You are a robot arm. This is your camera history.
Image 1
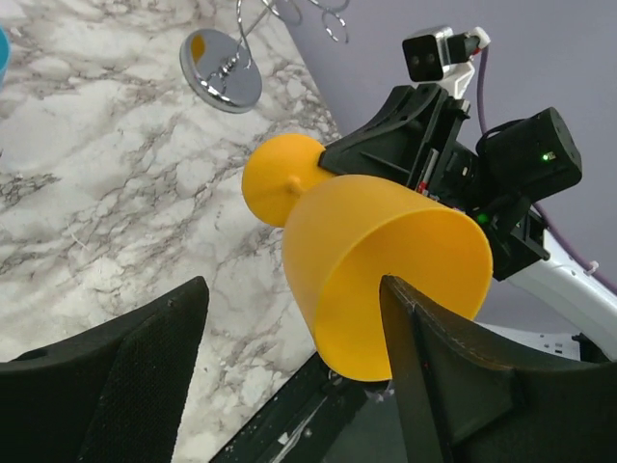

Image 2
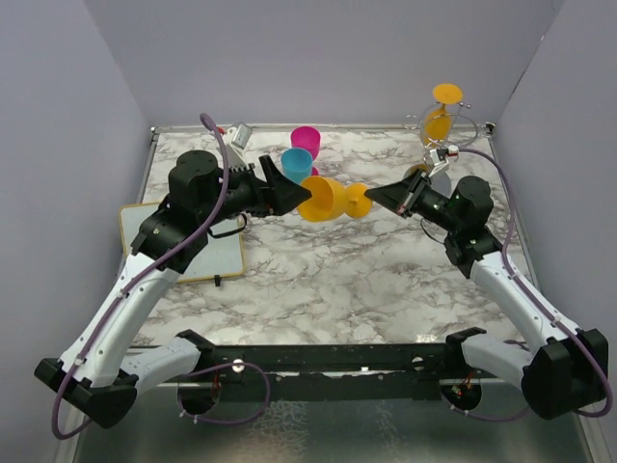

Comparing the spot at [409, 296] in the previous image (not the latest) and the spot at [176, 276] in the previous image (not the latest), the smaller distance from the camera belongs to the spot at [409, 296] in the previous image (not the latest).
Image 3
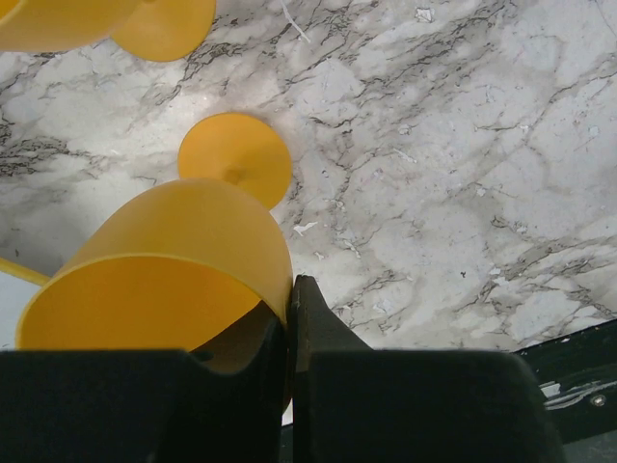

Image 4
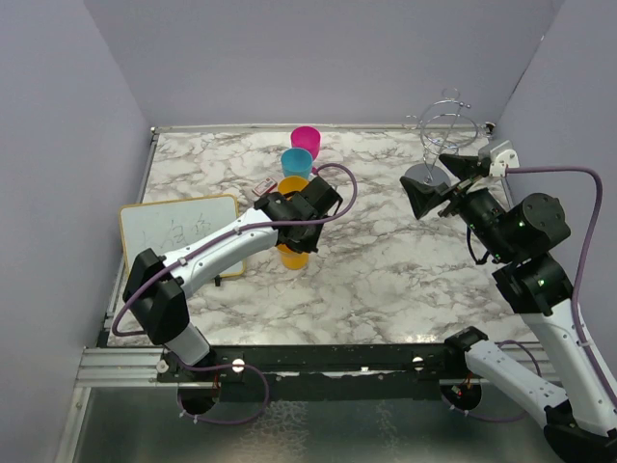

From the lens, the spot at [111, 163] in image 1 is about 47.2cm away.
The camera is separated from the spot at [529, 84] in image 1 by 62.8cm.
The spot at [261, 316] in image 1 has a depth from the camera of 55.9cm.
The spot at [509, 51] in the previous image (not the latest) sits 23.6cm from the camera.
